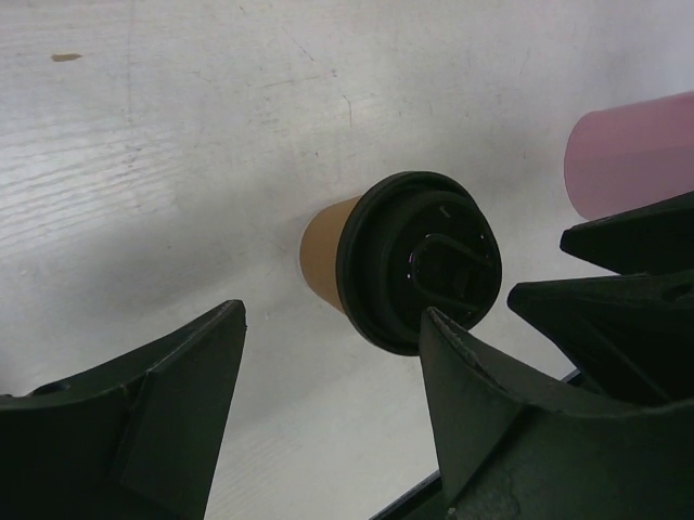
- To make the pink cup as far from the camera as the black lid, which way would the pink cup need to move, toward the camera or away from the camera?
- Toward the camera
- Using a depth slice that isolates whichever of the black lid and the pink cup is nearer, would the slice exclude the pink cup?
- Yes
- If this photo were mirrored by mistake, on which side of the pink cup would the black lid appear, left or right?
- Right
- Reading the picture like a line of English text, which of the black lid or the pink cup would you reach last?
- The pink cup
